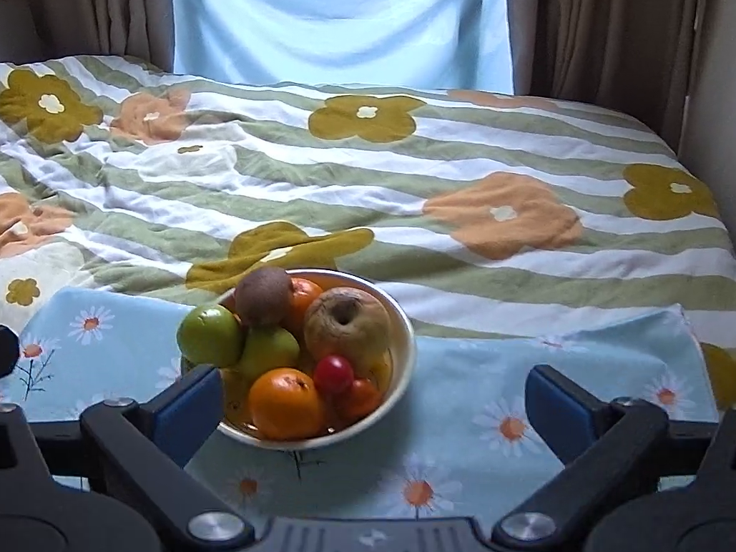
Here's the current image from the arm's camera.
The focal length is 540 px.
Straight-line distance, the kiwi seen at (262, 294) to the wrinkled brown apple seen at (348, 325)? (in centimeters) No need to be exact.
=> Roughly 7 cm
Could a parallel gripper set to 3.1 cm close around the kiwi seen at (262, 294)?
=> Nope
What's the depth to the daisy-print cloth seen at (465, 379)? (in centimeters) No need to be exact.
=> Roughly 45 cm
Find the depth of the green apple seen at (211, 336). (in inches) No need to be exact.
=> Roughly 16 in
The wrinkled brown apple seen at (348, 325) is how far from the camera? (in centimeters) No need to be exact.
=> Roughly 42 cm
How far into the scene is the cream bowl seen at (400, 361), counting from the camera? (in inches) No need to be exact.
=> Roughly 17 in
